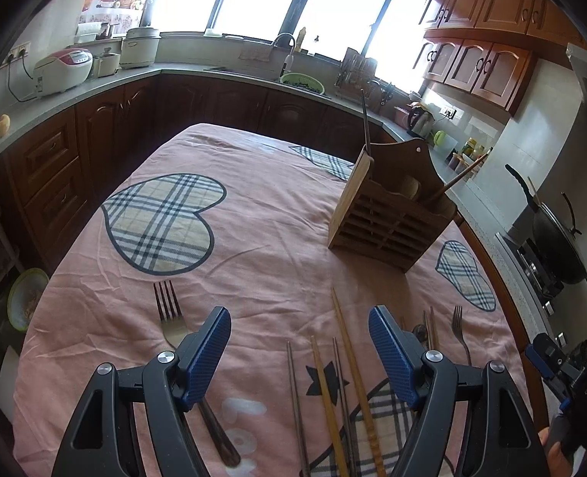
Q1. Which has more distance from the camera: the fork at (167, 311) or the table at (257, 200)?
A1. table

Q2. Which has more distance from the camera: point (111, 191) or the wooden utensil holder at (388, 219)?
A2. point (111, 191)

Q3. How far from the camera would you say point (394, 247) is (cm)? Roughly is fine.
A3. 32

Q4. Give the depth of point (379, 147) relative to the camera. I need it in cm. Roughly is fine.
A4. 29

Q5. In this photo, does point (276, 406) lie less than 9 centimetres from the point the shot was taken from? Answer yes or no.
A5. No

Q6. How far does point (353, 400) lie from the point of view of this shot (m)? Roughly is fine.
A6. 0.18

